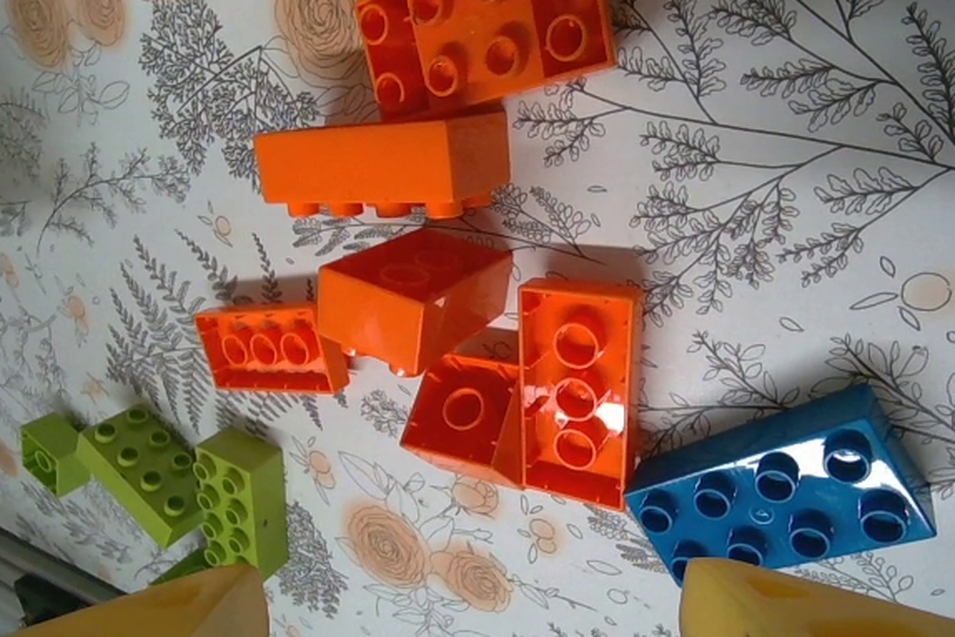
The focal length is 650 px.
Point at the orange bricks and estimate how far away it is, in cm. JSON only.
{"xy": [426, 305], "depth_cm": 15.1}
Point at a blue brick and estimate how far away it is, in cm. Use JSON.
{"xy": [779, 486], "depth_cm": 15.1}
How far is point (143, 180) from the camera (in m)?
0.257
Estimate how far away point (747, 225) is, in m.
0.154
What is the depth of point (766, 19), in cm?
13.7
